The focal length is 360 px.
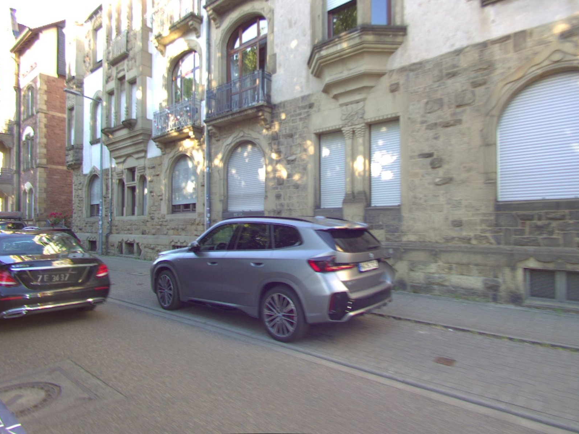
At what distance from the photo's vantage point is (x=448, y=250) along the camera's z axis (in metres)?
7.06

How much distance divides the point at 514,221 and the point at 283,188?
526 centimetres

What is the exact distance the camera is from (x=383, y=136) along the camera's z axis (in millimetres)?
8261

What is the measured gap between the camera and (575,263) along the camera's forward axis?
587cm

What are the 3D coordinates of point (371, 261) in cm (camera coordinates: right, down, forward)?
(104, 55, 469)

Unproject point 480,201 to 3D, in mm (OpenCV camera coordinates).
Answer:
(3480, -273, 6819)

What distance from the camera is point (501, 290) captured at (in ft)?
21.3

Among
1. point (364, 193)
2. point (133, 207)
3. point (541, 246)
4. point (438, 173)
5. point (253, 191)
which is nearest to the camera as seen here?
point (541, 246)

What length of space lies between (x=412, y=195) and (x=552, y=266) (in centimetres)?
258

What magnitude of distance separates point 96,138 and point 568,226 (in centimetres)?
1893

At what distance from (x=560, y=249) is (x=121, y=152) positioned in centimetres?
1507

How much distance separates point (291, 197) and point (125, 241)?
9069mm

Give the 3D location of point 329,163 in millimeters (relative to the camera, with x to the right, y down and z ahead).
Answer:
(991, -1316, 9150)

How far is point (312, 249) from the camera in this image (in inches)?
177

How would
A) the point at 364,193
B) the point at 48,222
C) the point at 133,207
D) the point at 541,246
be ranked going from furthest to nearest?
the point at 48,222 > the point at 133,207 > the point at 364,193 > the point at 541,246

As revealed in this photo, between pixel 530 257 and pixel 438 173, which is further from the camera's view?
pixel 438 173

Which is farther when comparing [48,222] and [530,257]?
[48,222]

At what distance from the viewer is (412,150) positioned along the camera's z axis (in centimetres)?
760

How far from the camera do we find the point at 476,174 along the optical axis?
6.86 meters

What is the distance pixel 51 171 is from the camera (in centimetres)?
2327

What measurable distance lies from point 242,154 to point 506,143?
696 centimetres

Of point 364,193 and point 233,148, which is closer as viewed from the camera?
point 364,193

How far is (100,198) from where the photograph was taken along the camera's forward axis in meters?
16.4
